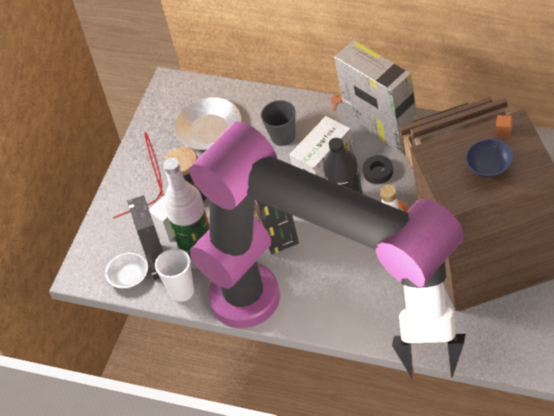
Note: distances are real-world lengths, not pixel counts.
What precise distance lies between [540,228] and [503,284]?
0.163 m

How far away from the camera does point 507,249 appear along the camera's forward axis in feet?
11.483

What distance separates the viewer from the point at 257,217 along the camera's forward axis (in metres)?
3.738

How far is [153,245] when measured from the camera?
145.11 inches

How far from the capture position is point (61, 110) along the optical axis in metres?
4.105

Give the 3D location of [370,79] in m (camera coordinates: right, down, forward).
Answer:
(0.193, -0.264, 3.749)

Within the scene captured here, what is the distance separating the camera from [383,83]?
3.734m

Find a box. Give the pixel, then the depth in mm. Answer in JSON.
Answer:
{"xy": [375, 93], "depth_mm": 3776}

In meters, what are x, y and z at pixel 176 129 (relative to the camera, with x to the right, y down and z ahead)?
(-0.220, -0.171, 3.984)

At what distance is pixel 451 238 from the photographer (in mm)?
3236

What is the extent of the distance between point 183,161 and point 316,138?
286mm

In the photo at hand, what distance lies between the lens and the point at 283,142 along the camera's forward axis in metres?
3.926

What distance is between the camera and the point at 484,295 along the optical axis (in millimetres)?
3595

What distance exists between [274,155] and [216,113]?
2.487 feet

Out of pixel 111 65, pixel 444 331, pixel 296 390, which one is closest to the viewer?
pixel 444 331

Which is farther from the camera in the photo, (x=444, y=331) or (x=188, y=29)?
(x=188, y=29)

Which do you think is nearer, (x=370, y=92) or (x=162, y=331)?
(x=370, y=92)

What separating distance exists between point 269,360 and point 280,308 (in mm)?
876
